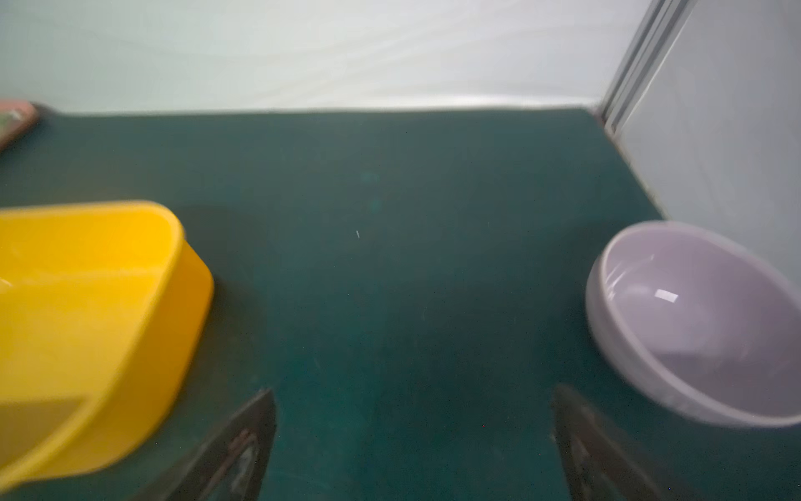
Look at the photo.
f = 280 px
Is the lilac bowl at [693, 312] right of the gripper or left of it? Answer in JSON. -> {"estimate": "right"}
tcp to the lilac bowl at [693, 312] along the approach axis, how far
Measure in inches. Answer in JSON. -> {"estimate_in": 4.5}
